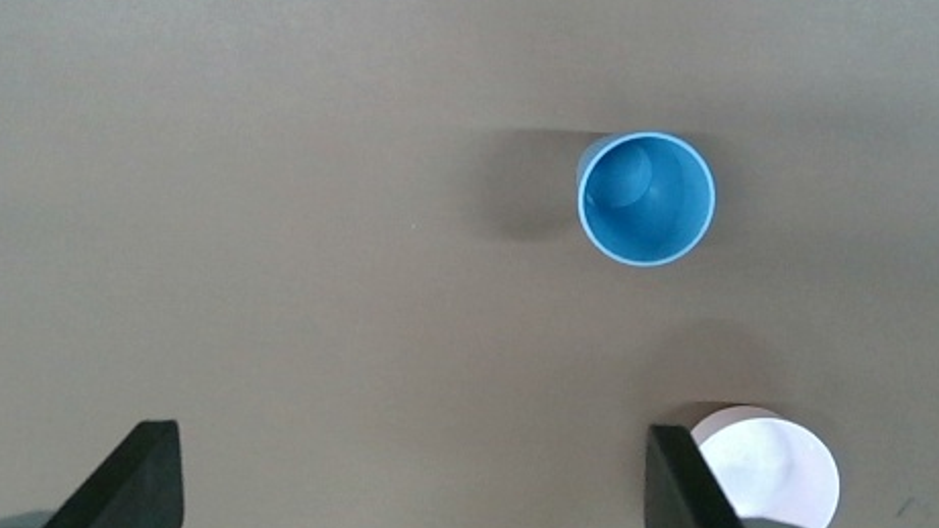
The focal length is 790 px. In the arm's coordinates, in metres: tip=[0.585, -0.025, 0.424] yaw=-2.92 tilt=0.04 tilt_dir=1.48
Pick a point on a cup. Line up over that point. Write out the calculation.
Cup: at (644, 180)
Spot straight below the gripper: (457, 183)
Error right in the picture ≈ 0.137 m
Error up in the picture ≈ 0.001 m
Picture right, in the arm's axes = (cos(yaw), sin(yaw)) = (cos(-2.92), sin(-2.92)) = (-0.976, -0.220)
Picture up, in the arm's axes = (-sin(yaw), cos(yaw)) = (0.220, -0.976)
Move = error right * picture right + error up * picture up = 0.137 * (-0.976, -0.220) + 0.001 * (0.220, -0.976) = (-0.133, -0.031) m
Target = tip + move = (0.585, -0.025) + (-0.133, -0.031) = (0.452, -0.056) m
Length of the move = sqrt((-0.133)^2 + (-0.031)^2) = 0.137 m
Lined up before the move (within 0.02 m)? 0.137 >= 0.02, so no
